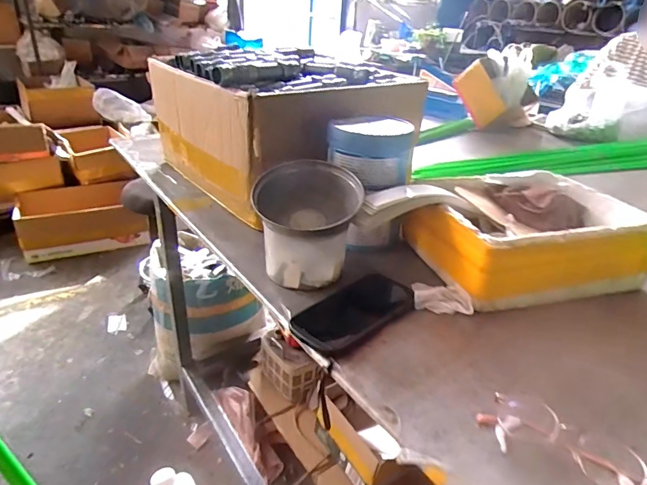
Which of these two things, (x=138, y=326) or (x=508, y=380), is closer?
(x=508, y=380)

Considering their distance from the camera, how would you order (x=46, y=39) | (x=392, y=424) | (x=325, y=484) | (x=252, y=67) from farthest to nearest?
(x=46, y=39), (x=325, y=484), (x=252, y=67), (x=392, y=424)

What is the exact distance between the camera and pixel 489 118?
1.397 meters

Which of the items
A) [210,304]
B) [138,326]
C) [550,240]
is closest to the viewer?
[550,240]

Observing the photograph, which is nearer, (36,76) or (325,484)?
(325,484)

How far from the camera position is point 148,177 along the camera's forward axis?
928mm

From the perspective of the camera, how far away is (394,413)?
0.420m

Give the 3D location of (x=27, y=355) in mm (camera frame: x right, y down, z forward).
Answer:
(-955, 364, 1441)

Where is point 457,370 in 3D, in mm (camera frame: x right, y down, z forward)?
(144, 137, 477)

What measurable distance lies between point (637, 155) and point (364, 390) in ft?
3.813

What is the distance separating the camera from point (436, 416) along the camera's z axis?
42.0 cm

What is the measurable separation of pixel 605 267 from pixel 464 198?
19.9 centimetres

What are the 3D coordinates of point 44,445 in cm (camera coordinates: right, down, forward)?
(-74.5, 54.2, 119.3)

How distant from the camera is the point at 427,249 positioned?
64.6cm

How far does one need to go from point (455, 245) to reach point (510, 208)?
0.514 feet

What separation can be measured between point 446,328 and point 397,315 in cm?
5.9

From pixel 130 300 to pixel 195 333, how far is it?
596 millimetres

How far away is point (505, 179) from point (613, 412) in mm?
399

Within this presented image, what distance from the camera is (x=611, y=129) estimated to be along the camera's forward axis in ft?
4.308

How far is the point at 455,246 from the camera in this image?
0.578m

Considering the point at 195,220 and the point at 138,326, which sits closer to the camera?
the point at 195,220

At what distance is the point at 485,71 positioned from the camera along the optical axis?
4.417 feet

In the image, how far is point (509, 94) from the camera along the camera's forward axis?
135.8cm
